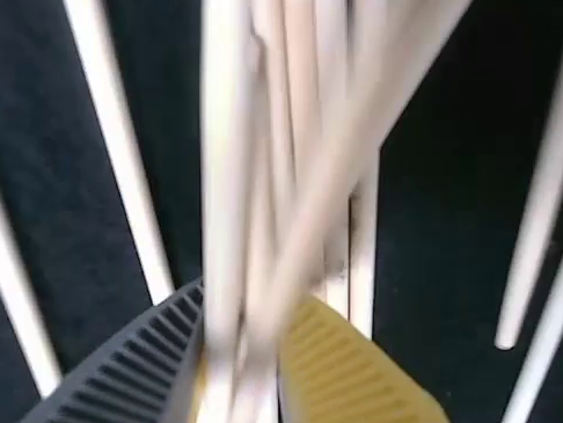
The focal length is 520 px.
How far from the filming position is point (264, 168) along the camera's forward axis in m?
0.120

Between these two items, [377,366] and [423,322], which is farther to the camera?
[423,322]

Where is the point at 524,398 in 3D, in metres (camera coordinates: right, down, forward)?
(0.077, 0.059, 0.168)

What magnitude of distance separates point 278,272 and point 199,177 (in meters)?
0.031

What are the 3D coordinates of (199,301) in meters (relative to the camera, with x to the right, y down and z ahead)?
(-0.020, 0.022, 0.125)

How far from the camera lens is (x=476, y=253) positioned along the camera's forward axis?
0.141 metres

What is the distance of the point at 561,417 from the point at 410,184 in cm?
10.4

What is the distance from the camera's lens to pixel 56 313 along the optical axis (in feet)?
0.472

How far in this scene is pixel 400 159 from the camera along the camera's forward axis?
127 mm

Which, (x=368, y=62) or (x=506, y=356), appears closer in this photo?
(x=368, y=62)

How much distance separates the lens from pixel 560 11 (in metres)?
0.113

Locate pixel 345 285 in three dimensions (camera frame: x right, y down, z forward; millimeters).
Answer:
(18, 20, 144)

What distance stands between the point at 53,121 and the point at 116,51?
22 millimetres

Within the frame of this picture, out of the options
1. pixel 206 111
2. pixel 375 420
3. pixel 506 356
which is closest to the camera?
pixel 375 420

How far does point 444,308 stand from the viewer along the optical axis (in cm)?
15.0

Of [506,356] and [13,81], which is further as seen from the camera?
[506,356]

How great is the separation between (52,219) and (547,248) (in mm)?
129

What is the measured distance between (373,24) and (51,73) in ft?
0.228

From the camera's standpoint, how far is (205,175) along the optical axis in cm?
12.4

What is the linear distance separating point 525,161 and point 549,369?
0.072m

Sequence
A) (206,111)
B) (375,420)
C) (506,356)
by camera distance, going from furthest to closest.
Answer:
1. (506,356)
2. (206,111)
3. (375,420)

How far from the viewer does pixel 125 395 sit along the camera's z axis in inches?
3.60

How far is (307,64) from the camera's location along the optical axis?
11.0 centimetres
